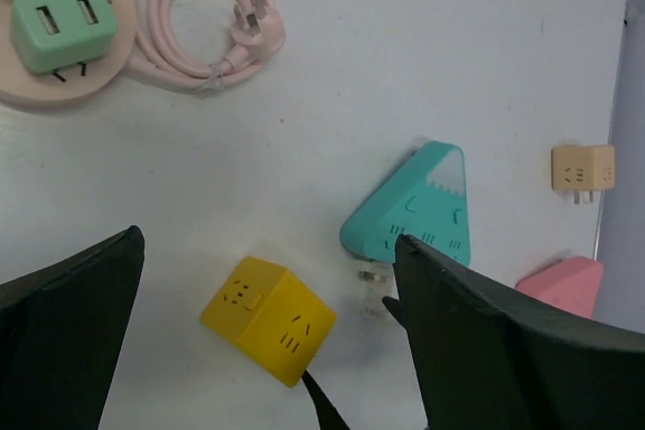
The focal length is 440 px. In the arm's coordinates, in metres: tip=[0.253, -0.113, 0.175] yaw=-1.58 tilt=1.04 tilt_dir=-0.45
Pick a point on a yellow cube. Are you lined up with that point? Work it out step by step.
Yellow cube: pixel (265, 310)
Spot straight below the gripper: (129, 217)
Gap right in the picture ≈ 0.069 m
Gap up in the picture ≈ -0.056 m
Picture right, in the arm's axes = (cos(yaw), sin(yaw)) = (cos(-1.58), sin(-1.58)) = (-0.009, -1.000)
Picture up, in the arm's axes = (-sin(yaw), cos(yaw)) = (1.000, -0.009)
Move = gap right × picture right + gap up × picture up = 0.069 × (-0.009, -1.000) + (-0.056) × (1.000, -0.009) = (-0.057, -0.068) m
Target = tip + move = (0.253, -0.113) + (-0.057, -0.068) = (0.196, -0.181) m
Distance to move = √((-0.057)² + (-0.068)²) = 0.089 m
Lined up (within 0.02 m)? 0.089 ≥ 0.02, so no
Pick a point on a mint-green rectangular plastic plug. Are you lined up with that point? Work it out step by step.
Mint-green rectangular plastic plug: pixel (64, 27)
Spot straight below the gripper: (129, 217)
Gap right in the picture ≈ -0.052 m
Gap up in the picture ≈ 0.090 m
Picture right, in the arm's axes = (cos(yaw), sin(yaw)) = (cos(-1.58), sin(-1.58)) = (-0.009, -1.000)
Picture up, in the arm's axes = (-sin(yaw), cos(yaw)) = (1.000, -0.009)
Move = gap right × picture right + gap up × picture up = -0.052 × (-0.009, -1.000) + 0.090 × (1.000, -0.009) = (0.090, 0.051) m
Target = tip + move = (0.253, -0.113) + (0.090, 0.051) = (0.343, -0.062) m
Distance to move = √(0.090² + 0.051²) = 0.103 m
Lined up (within 0.02 m)? 0.103 ≥ 0.02, so no
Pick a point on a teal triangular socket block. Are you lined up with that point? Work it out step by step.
Teal triangular socket block: pixel (419, 203)
Spot straight below the gripper: (129, 217)
Gap right in the picture ≈ 0.234 m
Gap up in the picture ≈ 0.011 m
Picture right, in the arm's axes = (cos(yaw), sin(yaw)) = (cos(-1.58), sin(-1.58)) = (-0.009, -1.000)
Picture up, in the arm's axes = (-sin(yaw), cos(yaw)) = (1.000, -0.009)
Move = gap right × picture right + gap up × picture up = 0.234 × (-0.009, -1.000) + 0.011 × (1.000, -0.009) = (0.009, -0.234) m
Target = tip + move = (0.253, -0.113) + (0.009, -0.234) = (0.262, -0.347) m
Distance to move = √(0.009² + (-0.234)²) = 0.234 m
Lined up (within 0.02 m)? 0.234 ≥ 0.02, so no
